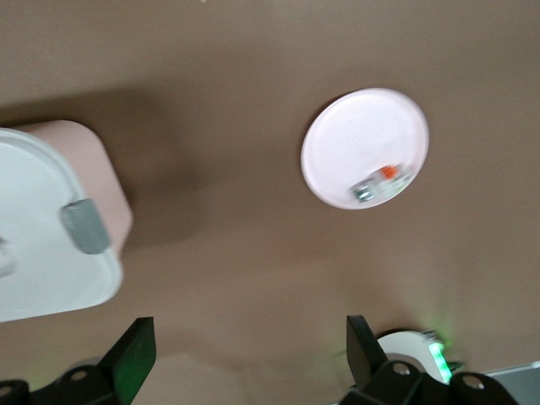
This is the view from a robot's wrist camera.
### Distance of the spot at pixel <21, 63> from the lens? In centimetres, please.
41.8

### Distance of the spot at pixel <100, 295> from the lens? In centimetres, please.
40.7

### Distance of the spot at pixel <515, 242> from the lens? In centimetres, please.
59.6

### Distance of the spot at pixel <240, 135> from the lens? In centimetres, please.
47.8

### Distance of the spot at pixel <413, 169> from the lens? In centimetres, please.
50.1

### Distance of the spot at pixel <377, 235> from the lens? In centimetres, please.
57.5

